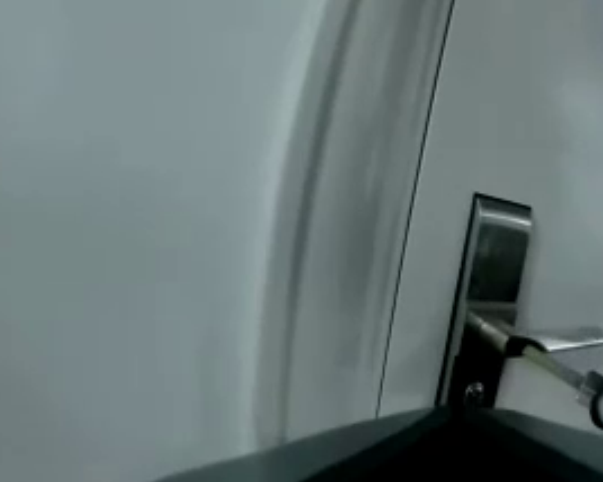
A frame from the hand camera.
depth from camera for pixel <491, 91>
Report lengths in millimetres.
about 270 mm

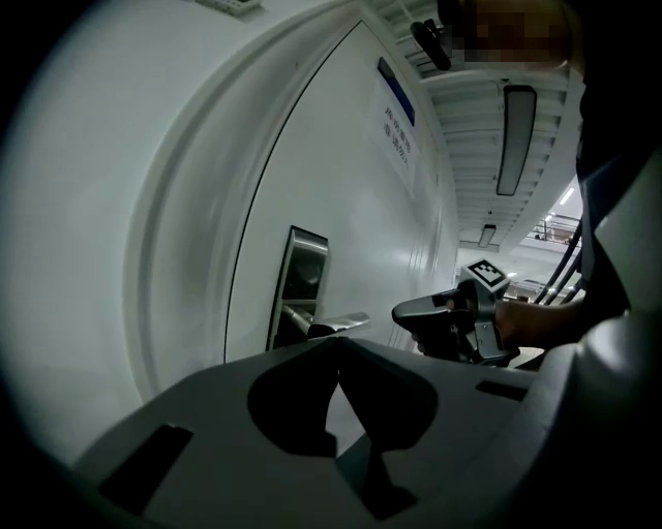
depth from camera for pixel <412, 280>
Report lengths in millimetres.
about 630 mm

